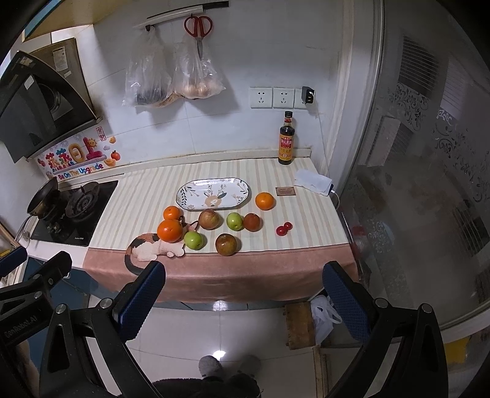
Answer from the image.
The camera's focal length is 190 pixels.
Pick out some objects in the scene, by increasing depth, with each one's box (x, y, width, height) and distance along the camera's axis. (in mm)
- clear plastic bag: [123, 26, 56, 81], 479 mm
- clear plastic bag: [173, 34, 52, 65], 498 mm
- reddish brown apple: [215, 234, 23, 22], 527 mm
- green apple: [184, 231, 20, 19], 550 mm
- orange fruit: [157, 219, 26, 24], 559 mm
- reddish brown apple: [243, 213, 18, 19], 587 mm
- reddish brown apple: [198, 209, 23, 21], 588 mm
- green apple: [226, 212, 17, 19], 589 mm
- red cherry tomato: [276, 226, 11, 10], 589 mm
- orange fruit: [163, 205, 18, 15], 626 mm
- orange fruit: [255, 192, 19, 18], 645 mm
- soy sauce bottle: [278, 111, 17, 54], 719 mm
- white cloth: [294, 169, 38, 27], 724 mm
- white patterned plate: [176, 178, 73, 32], 725 mm
- brown card: [276, 186, 20, 11], 728 mm

